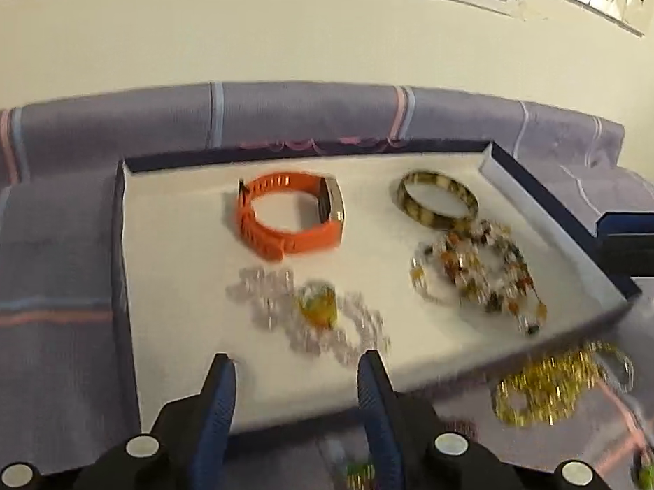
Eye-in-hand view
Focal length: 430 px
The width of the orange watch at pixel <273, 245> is 6 cm.
